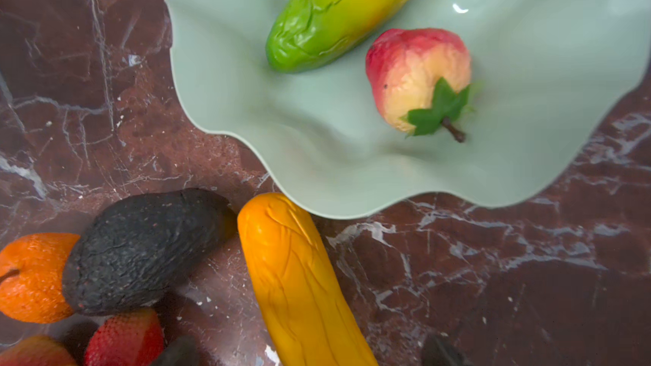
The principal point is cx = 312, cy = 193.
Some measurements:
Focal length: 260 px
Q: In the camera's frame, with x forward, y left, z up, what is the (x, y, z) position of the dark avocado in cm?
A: (12.5, 7.8, -2.0)
